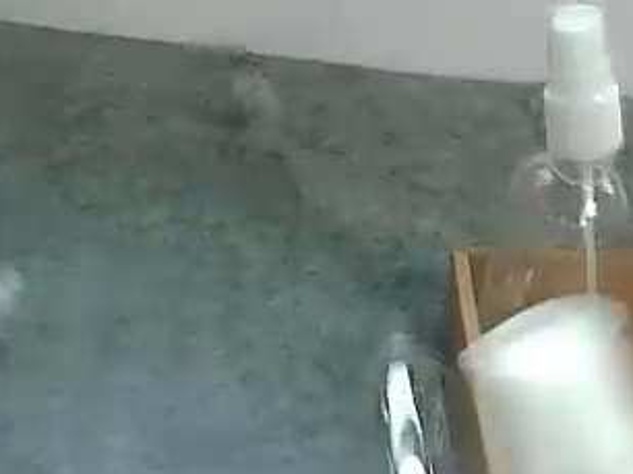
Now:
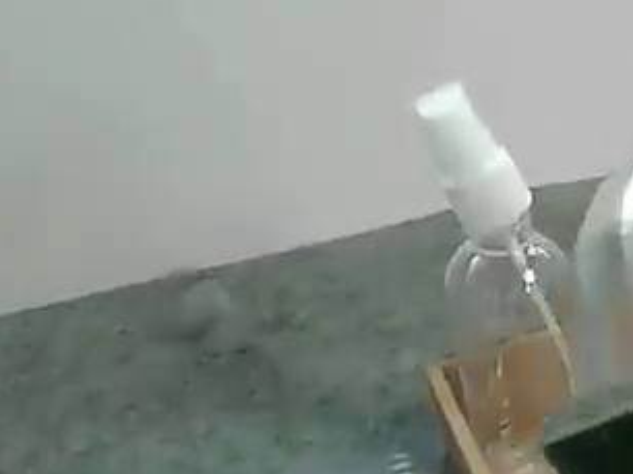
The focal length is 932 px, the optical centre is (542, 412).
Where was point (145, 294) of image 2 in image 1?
[183, 62]
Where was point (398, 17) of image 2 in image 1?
out of view
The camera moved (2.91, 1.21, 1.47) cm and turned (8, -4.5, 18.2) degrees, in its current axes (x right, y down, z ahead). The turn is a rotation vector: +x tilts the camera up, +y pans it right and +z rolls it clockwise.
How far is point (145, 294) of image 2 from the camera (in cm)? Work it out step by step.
Same point in image 1: (183, 62)
Lens distortion: small
With the camera's turn undone = (183, 62) rotated by (-8, 4.5, -18.2) degrees = (209, 318)
Parallax in x = 209 - 145 = 64 px
Pixels from centre = 209 - 542 = -333 px
Depth = (focal length · move right - pixels from centre · move ahead) / parallax = (932 · 2.91 - (-333) · 1.47) / 64 = (2712.12 - (-489.51)) / 64 = 3201.63 / 64 = 50.0 cm
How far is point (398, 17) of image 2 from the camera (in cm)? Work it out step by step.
Same point in image 1: out of view, so can't triangulate
Depth ≈ 45.8 cm
